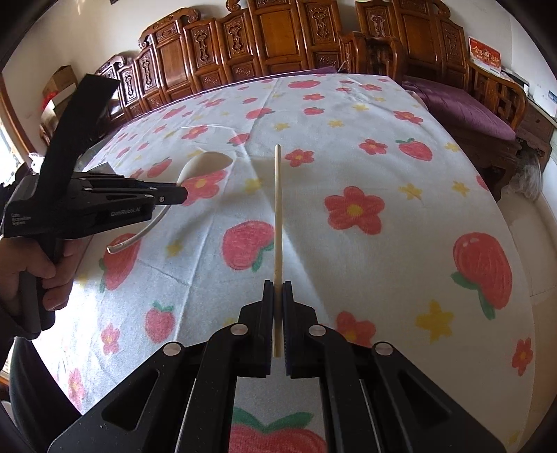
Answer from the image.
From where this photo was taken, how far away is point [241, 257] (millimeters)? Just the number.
175
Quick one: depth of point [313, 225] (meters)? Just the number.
0.180
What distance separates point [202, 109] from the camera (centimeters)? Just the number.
44.2
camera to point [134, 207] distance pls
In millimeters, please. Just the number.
120
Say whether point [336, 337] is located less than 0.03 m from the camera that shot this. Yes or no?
no
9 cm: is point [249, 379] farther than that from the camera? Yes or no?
yes
